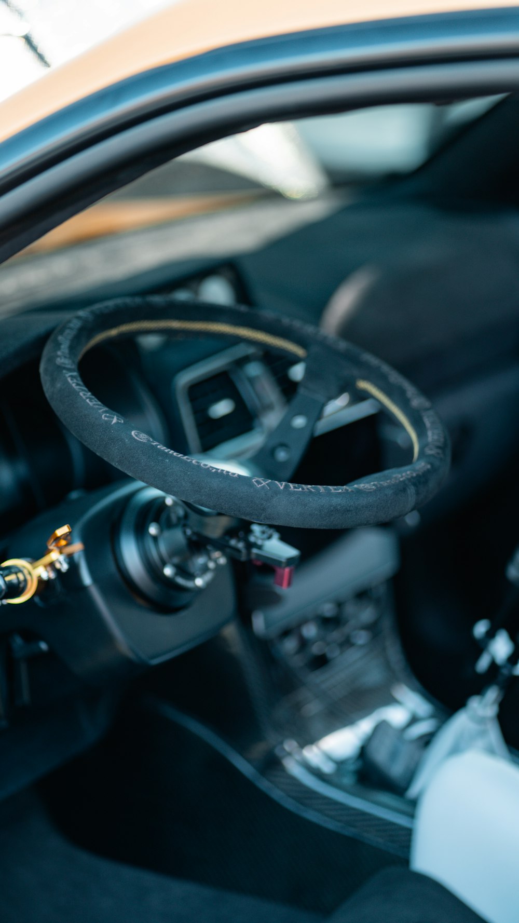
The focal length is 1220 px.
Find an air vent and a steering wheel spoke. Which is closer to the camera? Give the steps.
Air vent: at (218, 411), depth ≈ 128.8 cm
Steering wheel spoke: at (289, 437), depth ≈ 101.2 cm
Comparison: 101.2 < 128.8
Closer: steering wheel spoke
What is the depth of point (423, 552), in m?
1.62
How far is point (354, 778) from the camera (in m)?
1.36
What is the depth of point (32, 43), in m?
0.91
